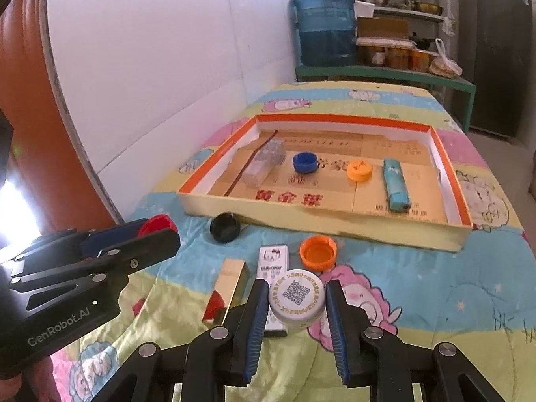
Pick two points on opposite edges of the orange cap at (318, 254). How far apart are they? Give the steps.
Actual size: about 3.2 cm
Edges: (299, 254), (337, 254)
Size in the image = 337 - 299 = 38 px
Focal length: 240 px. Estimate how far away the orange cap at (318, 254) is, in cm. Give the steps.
Distance = focal length * actual size / size in the image = 240 * 3.2 / 38 = 20.2 cm
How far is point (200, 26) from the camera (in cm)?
33.0
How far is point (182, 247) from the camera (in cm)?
22.9
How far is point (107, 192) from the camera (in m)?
0.24
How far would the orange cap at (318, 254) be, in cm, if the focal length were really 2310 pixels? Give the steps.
Distance = focal length * actual size / size in the image = 2310 * 3.2 / 38 = 194.5 cm
